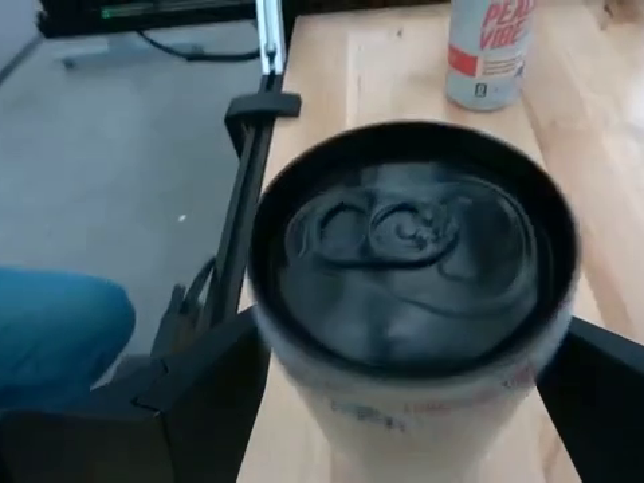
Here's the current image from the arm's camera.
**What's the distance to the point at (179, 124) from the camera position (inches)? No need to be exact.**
Close to 71 inches.

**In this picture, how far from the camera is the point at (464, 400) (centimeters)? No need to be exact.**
Close to 7 centimeters.

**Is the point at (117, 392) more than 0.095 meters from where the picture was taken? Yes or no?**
No.

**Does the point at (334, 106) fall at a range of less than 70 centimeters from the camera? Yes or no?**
Yes.

